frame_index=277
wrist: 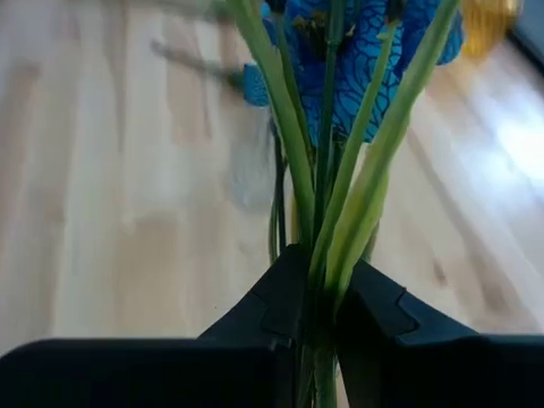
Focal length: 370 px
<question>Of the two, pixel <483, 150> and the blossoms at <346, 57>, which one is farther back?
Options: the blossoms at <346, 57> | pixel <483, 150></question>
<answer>pixel <483, 150></answer>
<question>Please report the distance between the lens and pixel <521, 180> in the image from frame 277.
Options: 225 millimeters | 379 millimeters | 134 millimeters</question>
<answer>379 millimeters</answer>
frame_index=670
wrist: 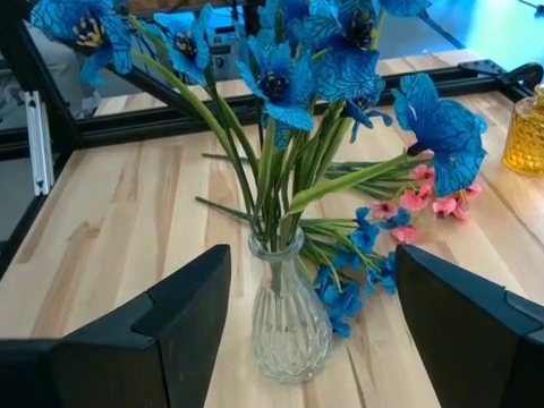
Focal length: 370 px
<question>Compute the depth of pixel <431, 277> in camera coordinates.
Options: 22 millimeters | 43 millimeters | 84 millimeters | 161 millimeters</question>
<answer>84 millimeters</answer>
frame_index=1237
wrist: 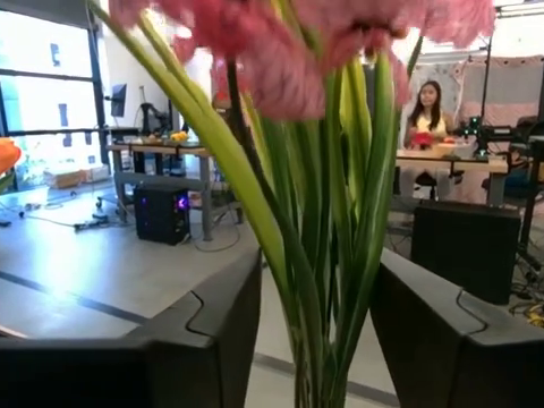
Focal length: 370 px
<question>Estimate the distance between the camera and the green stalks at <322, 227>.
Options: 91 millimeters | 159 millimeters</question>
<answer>91 millimeters</answer>
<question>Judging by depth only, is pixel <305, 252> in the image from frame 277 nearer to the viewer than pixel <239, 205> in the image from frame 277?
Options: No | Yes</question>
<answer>Yes</answer>
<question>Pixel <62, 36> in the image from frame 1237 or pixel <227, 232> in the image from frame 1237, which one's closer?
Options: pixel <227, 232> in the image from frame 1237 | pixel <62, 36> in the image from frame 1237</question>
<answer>pixel <227, 232> in the image from frame 1237</answer>
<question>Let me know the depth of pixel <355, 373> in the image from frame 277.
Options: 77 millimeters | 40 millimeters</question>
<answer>77 millimeters</answer>
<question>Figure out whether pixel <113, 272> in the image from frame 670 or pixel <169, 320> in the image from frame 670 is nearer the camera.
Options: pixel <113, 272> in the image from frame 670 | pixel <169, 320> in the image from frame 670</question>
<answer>pixel <169, 320> in the image from frame 670</answer>
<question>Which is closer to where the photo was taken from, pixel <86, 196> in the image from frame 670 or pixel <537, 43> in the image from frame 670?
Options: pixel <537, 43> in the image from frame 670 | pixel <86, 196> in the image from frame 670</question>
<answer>pixel <86, 196> in the image from frame 670</answer>
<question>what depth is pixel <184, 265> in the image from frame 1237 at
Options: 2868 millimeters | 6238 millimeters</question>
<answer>2868 millimeters</answer>
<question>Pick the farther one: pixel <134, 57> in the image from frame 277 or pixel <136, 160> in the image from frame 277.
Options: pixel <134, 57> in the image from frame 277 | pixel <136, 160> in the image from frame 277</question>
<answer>pixel <134, 57> in the image from frame 277</answer>
